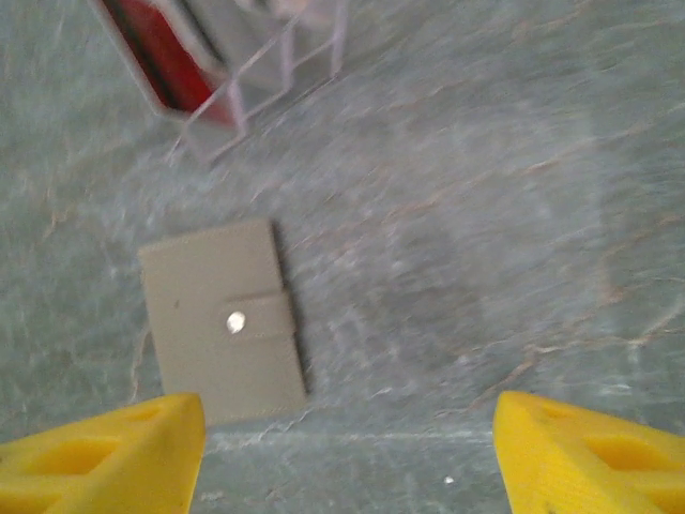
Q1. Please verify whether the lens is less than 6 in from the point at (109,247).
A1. No

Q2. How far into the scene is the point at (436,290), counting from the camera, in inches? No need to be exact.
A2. Depth: 9 in.

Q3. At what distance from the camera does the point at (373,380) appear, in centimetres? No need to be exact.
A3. I'd estimate 22 cm.

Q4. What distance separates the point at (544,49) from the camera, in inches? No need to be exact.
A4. Its depth is about 8 in.

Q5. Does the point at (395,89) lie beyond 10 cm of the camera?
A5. Yes

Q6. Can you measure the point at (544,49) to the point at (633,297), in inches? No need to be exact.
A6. ~5 in

